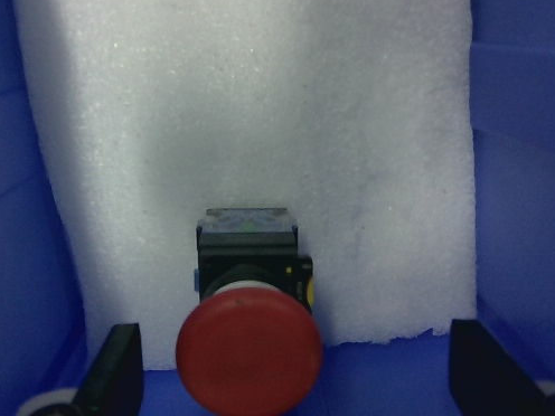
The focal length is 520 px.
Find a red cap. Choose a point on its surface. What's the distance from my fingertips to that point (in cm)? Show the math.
Where the fingertips would meet: at (291, 335), depth ≈ 16.0 cm
Red cap: at (250, 349), depth ≈ 13.3 cm
Ahead = object depth - fingertip depth = 13.3 - 16.0 = -2.7 cm
Right of the fingertips ≈ -1.3 cm
Down from the fingertips ≈ -0.6 cm
Distance = sqrt(ahead^2 + right^2 + down^2) = sqrt((-2.7)^2 + (-1.3)^2 + (-0.6)^2) = 3.1 cm
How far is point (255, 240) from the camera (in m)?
0.18
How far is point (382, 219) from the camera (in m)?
0.21
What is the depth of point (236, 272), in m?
0.16
